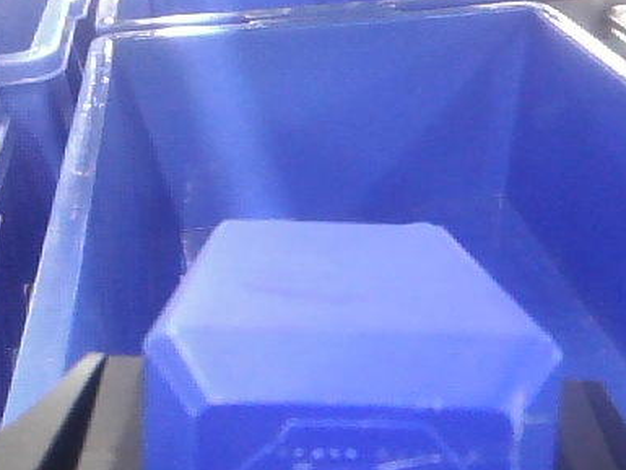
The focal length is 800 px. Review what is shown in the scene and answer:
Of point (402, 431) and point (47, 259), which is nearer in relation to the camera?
point (402, 431)

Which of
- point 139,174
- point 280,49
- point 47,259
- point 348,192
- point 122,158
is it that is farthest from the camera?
point 348,192

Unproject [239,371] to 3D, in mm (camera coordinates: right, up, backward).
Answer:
(-7, -13, -75)

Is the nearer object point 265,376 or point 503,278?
point 265,376

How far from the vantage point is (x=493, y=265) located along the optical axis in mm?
625

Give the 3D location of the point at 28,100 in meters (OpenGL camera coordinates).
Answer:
(-0.177, 0.084, -0.507)

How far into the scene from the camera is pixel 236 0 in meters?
1.105

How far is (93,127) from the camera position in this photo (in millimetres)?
449

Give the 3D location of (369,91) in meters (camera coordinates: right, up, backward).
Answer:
(0.045, 0.114, -0.639)

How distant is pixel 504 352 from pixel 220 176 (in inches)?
22.92

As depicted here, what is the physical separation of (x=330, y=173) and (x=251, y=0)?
532mm

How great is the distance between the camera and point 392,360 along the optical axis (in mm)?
78

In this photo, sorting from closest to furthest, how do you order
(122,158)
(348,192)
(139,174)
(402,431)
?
1. (402,431)
2. (122,158)
3. (139,174)
4. (348,192)

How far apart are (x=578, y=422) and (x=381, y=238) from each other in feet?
0.113

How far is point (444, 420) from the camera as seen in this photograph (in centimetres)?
7.3

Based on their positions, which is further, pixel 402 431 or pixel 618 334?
pixel 618 334

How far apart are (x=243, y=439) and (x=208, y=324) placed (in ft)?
0.047

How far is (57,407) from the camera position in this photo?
0.096 meters

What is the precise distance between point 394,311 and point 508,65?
0.571 m

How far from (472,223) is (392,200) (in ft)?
0.227

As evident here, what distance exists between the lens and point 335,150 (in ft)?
2.151

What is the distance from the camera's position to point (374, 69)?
24.80 inches

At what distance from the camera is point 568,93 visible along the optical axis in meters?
0.547
